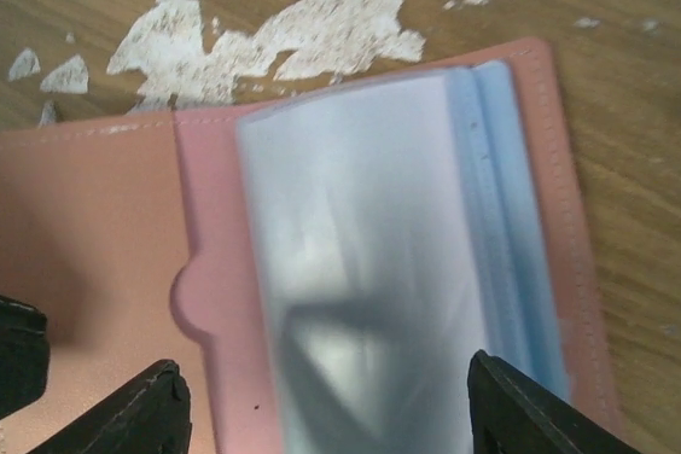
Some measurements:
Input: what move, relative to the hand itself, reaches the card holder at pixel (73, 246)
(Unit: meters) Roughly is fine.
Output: left by 0.07, then up by 0.01, then forward by 0.04
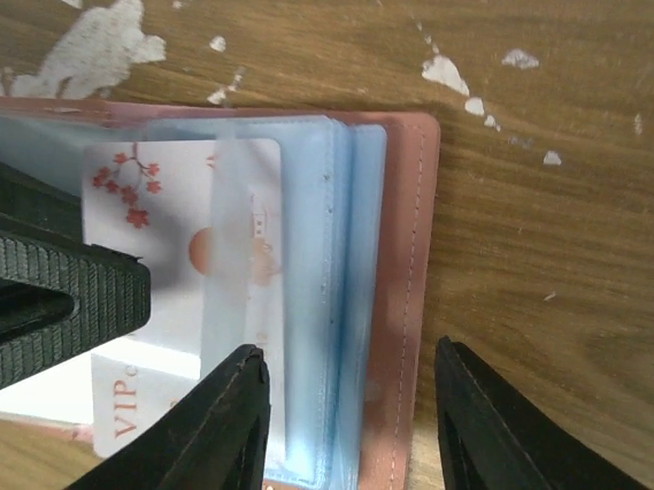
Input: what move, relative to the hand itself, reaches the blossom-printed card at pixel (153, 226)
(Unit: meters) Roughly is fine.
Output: left by 0.05, then up by 0.02, then forward by 0.03
